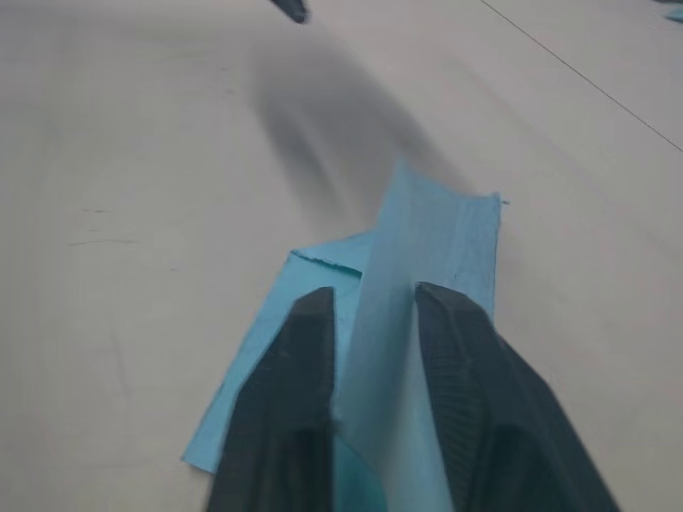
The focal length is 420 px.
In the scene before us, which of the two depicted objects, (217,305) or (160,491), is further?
(217,305)

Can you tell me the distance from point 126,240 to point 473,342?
0.137m

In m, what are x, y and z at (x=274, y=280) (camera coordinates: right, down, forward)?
(-0.024, 0.009, 0.150)

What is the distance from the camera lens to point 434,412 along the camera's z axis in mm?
79

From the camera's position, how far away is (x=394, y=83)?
267 mm

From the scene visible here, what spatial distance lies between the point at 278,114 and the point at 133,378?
0.154 m

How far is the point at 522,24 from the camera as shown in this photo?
0.387 metres

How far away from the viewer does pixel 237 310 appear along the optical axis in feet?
0.464

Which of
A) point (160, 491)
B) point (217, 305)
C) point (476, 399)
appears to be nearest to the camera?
point (476, 399)

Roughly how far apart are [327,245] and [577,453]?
0.369 ft

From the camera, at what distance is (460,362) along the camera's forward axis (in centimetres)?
6.9

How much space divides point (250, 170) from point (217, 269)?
0.061 metres

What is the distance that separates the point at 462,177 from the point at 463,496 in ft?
0.540

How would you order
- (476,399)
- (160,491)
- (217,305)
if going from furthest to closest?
(217,305) → (160,491) → (476,399)

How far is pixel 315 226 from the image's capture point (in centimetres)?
17.3

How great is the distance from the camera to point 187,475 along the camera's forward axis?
0.354 ft

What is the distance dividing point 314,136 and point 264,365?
0.169 metres

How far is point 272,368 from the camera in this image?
2.70 inches

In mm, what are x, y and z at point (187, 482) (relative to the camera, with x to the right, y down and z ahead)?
(-40, 59, 107)

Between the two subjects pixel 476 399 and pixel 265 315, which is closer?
pixel 476 399

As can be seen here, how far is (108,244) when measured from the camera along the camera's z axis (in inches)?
6.10

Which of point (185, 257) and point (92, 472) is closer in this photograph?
point (92, 472)

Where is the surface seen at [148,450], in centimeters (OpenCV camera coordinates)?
(-5.2, 5.3, 11.1)
